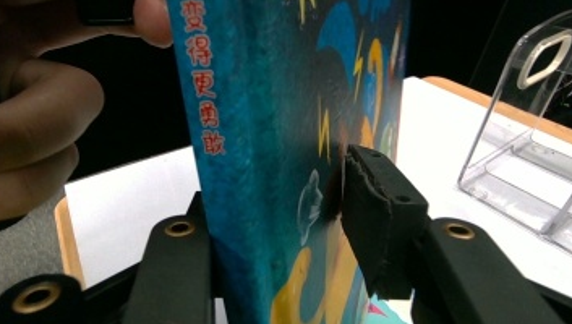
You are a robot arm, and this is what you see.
depth to pixel (414, 200) ... 7.4 centimeters.
depth at pixel (535, 200) ... 33.2 centimeters.
pixel (516, 316) distance to camera ... 5.1 centimeters.
farther target (pixel (321, 146), pixel (13, 263)) ... Pixel (13, 263).
pixel (162, 183) range from camera ... 34.2 centimeters.
distance from camera to pixel (472, 230) ... 7.1 centimeters.
